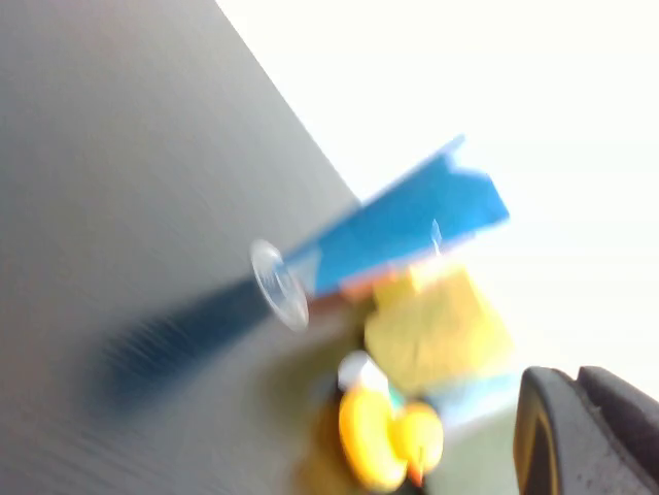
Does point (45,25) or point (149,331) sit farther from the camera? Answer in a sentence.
The farther one is point (45,25).
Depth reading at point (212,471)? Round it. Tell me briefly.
About 21cm from the camera.
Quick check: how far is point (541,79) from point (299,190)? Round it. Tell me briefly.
Estimated: 26cm.
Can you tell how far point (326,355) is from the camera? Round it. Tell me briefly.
Depth: 36cm.
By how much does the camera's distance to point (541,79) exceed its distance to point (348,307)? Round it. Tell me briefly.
Just about 13cm.
